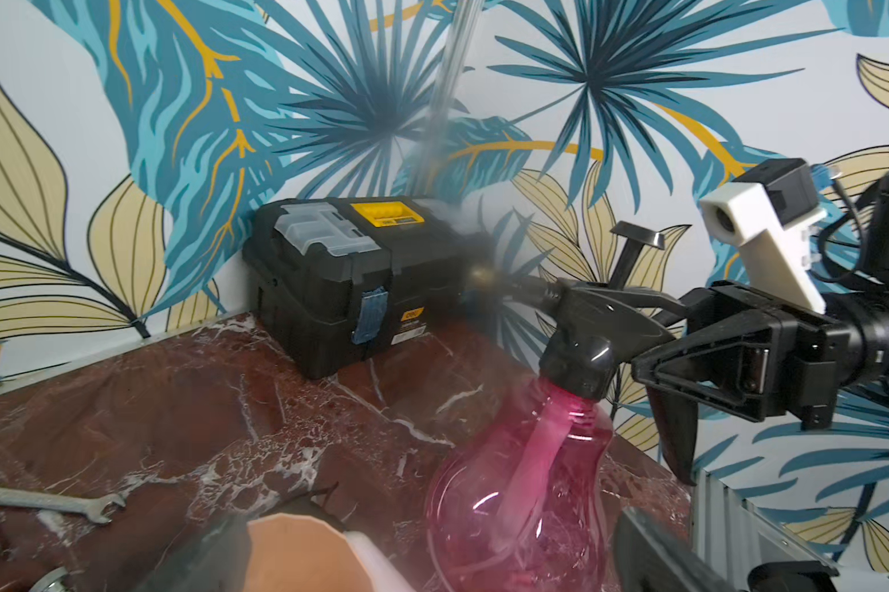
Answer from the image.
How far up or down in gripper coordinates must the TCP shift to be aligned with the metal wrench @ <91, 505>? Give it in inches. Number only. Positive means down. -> 8.7
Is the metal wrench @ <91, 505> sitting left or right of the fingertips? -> left
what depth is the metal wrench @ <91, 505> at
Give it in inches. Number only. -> 13.8
